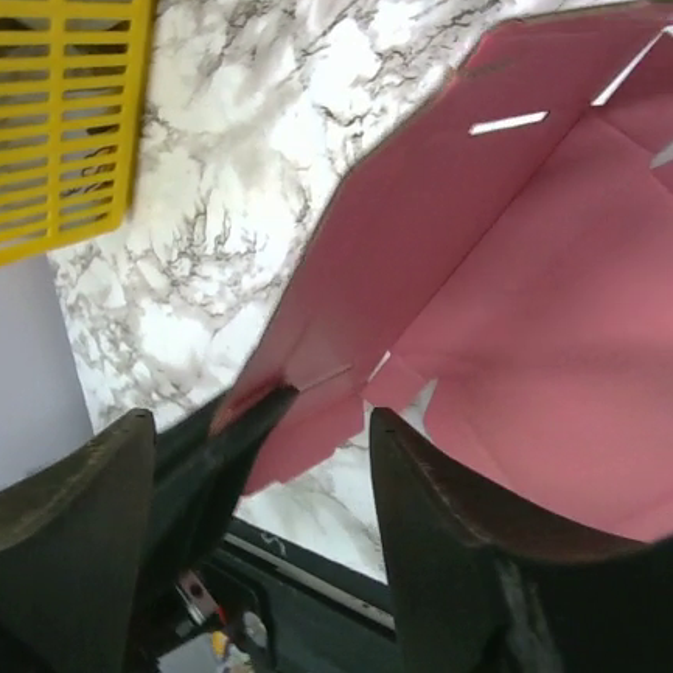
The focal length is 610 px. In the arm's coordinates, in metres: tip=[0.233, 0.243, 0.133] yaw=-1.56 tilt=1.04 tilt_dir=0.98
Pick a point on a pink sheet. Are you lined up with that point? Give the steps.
Pink sheet: pixel (583, 294)
Where the gripper would land if it went straight down: (545, 326)
Offset right in the picture ≈ 0.012 m
Offset up in the picture ≈ 0.015 m
Picture right, in the arm's axes = (cos(yaw), sin(yaw)) = (cos(-1.56), sin(-1.56)) = (0.011, -1.000)
Picture up, in the arm's axes = (-sin(yaw), cos(yaw)) = (1.000, 0.011)
Move = offset right × picture right + offset up × picture up = 0.012 × (0.011, -1.000) + 0.015 × (1.000, 0.011) = (0.015, -0.012) m
Goal = tip + move = (0.233, 0.243) + (0.015, -0.012) = (0.248, 0.231) m
Length of the move = √(0.015² + (-0.012)²) = 0.019 m
Lined up (within 0.02 m)? 0.019 < 0.02, so yes
